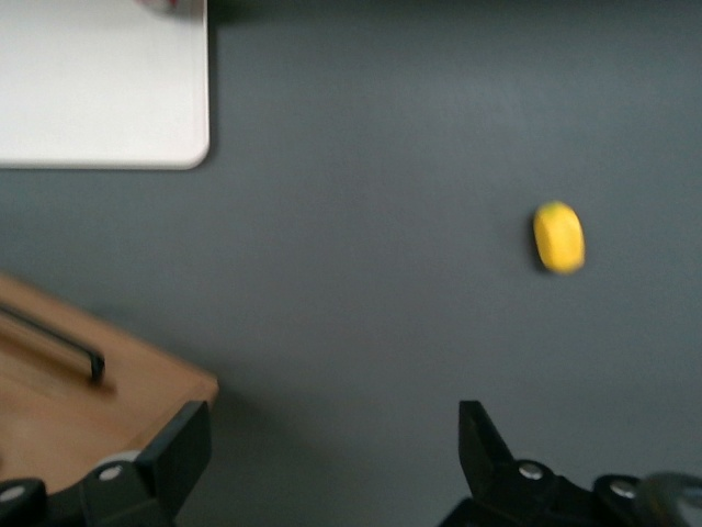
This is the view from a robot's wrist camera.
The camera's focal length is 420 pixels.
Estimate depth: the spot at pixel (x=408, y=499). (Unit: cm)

59.5

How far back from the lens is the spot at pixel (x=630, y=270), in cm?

54.4

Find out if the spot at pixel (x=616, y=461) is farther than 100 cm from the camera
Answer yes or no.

no

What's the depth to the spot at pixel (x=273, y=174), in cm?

53.9

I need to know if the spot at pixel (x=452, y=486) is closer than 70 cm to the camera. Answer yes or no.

yes

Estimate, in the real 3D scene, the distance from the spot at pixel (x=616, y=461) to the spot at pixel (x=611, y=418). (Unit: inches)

2.5

